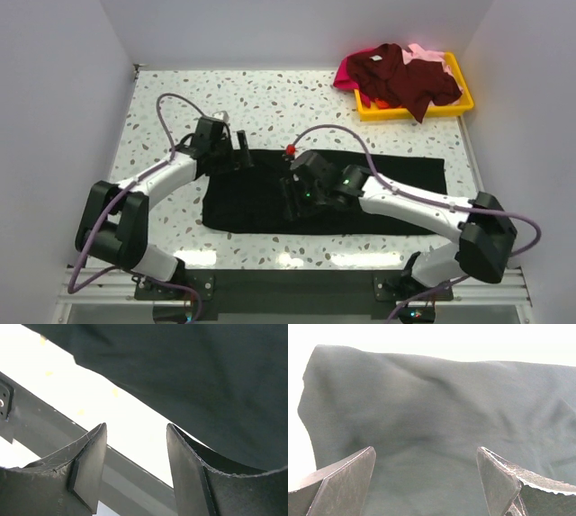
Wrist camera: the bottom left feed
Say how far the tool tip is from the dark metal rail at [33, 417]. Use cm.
25.9 cm
